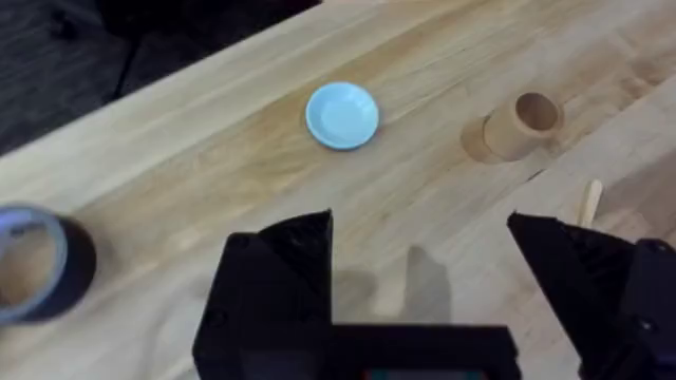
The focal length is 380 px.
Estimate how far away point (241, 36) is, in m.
1.472
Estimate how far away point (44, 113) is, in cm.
133.8
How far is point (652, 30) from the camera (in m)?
0.510
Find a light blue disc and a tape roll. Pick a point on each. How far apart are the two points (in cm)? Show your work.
Light blue disc: at (342, 114), depth: about 42.9 cm
Tape roll: at (31, 262), depth: about 35.7 cm
Difference in the image plane: about 32.8 cm
Depth difference = 42.9 - 35.7 = 7.2 cm
Total distance = sqrt(difference in the image plane^2 + depth difference^2) = sqrt(32.8^2 + 7.2^2) = 33.6 cm
